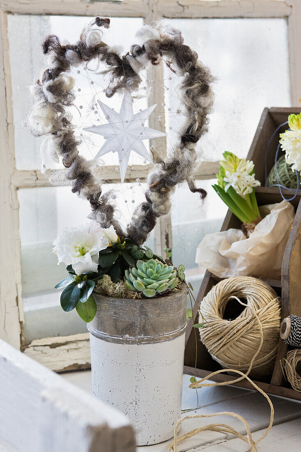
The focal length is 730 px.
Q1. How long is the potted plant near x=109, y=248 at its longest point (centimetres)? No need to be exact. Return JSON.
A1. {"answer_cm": 57}

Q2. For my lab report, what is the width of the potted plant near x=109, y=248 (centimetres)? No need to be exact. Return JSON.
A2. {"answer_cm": 20}

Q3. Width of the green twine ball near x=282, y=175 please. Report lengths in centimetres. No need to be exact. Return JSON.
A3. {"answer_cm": 5}

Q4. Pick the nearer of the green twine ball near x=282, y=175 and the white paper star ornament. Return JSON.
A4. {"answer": "white paper star ornament"}

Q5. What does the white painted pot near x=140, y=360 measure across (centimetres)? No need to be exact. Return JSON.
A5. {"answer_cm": 12}

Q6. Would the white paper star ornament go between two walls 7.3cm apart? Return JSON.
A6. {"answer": false}

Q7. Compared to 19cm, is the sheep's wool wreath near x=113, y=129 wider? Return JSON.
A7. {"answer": true}

